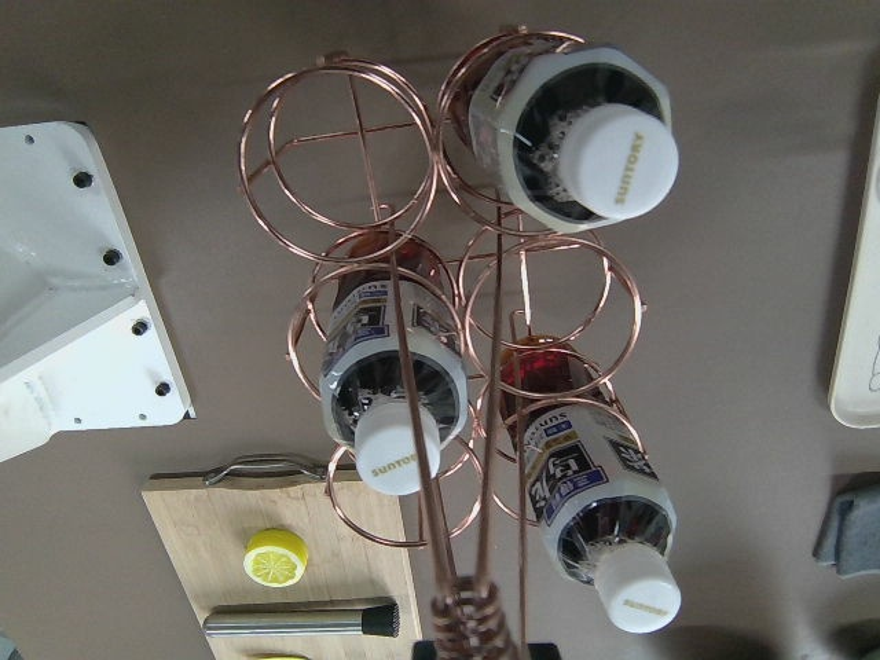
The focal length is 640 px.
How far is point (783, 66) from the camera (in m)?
0.406
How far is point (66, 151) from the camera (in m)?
0.440
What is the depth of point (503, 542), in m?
0.635
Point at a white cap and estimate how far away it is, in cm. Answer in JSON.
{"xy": [619, 151], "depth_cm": 21.2}
